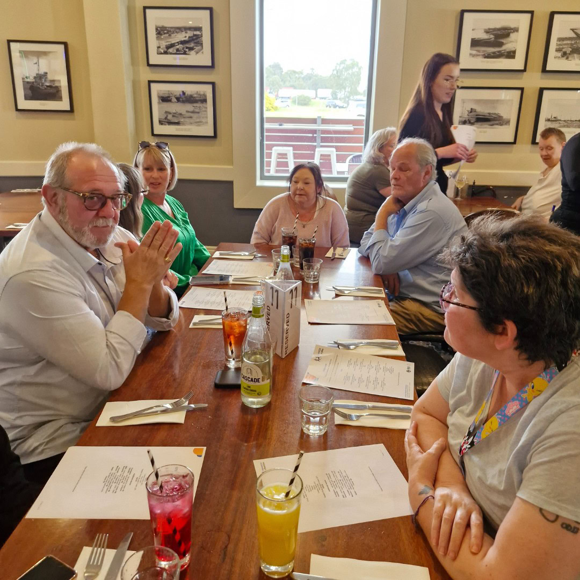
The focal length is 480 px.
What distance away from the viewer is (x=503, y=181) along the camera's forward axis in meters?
4.37

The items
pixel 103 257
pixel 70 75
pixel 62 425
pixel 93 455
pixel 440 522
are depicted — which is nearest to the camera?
pixel 440 522

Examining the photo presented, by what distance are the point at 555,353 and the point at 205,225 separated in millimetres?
4016

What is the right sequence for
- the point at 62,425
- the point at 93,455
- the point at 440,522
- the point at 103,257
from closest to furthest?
the point at 440,522 < the point at 93,455 < the point at 62,425 < the point at 103,257

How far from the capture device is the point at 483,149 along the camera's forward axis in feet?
14.2

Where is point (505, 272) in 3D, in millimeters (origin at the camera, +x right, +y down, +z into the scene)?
(386, -32, 854)

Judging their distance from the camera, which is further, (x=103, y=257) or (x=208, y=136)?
(x=208, y=136)

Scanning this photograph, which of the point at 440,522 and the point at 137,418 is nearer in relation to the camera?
the point at 440,522

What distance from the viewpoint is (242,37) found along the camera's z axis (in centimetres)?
402

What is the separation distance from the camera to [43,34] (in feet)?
13.6

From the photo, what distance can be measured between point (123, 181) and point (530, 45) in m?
3.97

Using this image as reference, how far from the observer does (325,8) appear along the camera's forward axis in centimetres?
425

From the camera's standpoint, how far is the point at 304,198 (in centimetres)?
288

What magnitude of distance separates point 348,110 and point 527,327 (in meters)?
4.07

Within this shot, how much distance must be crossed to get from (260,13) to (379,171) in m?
1.94

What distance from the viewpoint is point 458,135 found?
11.8 ft

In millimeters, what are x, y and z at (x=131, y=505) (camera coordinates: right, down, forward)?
(-292, 396, 877)

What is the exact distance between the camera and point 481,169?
4371 millimetres

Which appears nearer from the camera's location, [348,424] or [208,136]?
[348,424]

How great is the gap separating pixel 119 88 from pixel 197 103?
661mm

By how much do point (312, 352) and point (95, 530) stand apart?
809mm

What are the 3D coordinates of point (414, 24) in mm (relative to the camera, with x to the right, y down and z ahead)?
(1056, -2247, 4031)

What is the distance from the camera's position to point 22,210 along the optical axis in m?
3.40
